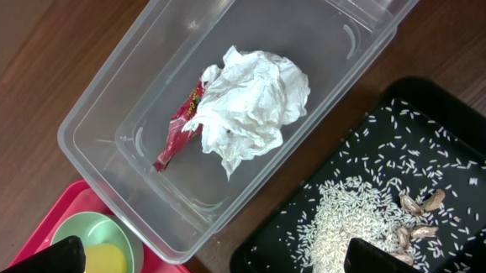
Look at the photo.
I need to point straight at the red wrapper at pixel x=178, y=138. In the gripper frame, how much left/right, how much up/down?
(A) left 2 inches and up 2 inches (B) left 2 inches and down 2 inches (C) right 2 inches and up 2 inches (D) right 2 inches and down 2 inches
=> B
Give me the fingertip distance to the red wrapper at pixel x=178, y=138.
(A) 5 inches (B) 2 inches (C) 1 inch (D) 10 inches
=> D
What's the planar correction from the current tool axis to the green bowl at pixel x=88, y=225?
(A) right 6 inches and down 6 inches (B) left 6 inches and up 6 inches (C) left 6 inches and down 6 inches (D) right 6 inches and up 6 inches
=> C
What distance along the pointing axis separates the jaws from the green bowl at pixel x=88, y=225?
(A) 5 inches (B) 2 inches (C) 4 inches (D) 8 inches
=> D
